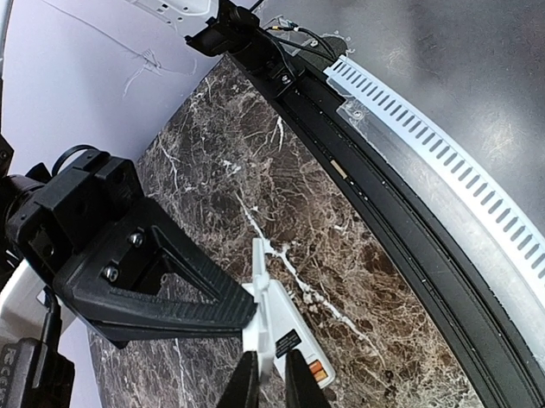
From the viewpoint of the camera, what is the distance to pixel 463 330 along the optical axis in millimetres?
208

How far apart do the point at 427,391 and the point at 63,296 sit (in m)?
0.286

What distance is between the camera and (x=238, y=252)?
1.265ft

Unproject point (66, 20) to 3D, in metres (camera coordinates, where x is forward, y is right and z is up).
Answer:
(0.412, -0.411, 0.370)

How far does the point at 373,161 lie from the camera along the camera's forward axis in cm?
31.2

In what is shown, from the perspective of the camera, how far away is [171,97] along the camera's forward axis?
670 millimetres

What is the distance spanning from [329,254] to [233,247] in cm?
14.0

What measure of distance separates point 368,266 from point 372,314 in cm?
4.9

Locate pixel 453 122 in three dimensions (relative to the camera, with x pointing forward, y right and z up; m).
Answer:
(0.261, 0.188, 0.084)

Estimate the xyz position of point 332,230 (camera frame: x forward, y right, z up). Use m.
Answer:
(0.316, 0.065, -0.029)

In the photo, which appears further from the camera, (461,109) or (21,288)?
(461,109)

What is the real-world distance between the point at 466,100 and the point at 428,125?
54 mm

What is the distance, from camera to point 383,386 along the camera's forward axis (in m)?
0.232

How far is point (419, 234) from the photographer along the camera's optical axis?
0.850 ft

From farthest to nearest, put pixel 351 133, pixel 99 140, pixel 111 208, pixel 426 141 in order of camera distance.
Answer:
1. pixel 99 140
2. pixel 351 133
3. pixel 426 141
4. pixel 111 208

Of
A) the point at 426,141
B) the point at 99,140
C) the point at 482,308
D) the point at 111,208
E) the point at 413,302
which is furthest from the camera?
the point at 99,140

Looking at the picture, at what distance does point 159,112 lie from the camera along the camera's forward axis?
2.246 ft

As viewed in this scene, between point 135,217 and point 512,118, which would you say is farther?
point 512,118

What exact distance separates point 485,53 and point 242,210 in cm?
37.4

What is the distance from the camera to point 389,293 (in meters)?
0.260

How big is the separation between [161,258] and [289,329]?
0.631 ft

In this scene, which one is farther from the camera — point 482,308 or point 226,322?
point 482,308

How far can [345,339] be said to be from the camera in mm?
270
